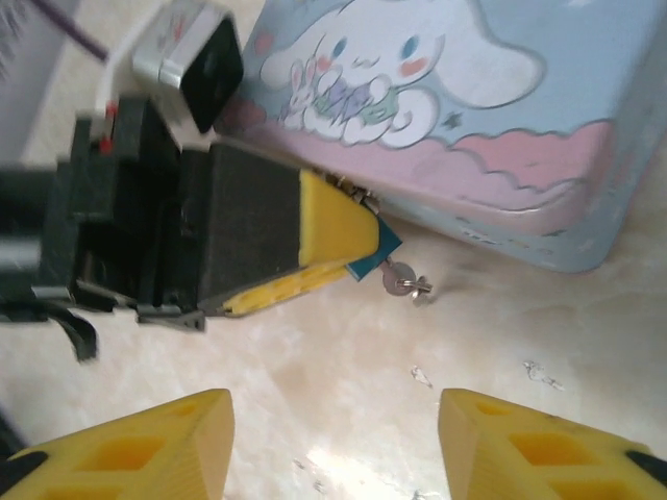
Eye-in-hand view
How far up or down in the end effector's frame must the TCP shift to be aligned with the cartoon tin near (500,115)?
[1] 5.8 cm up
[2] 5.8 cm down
[1] 5.8 cm up
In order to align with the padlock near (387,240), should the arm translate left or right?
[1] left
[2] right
[2] right
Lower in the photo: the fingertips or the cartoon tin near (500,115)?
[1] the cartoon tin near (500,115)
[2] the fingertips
[2] the fingertips
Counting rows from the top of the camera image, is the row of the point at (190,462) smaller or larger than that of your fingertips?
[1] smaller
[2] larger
[2] larger
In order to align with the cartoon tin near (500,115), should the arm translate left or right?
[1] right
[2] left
[1] right
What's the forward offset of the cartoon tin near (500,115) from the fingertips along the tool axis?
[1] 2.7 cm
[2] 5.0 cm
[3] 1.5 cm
[2] 5.0 cm
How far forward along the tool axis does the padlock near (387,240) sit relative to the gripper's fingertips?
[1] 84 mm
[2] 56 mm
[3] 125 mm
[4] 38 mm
[1] 84 mm
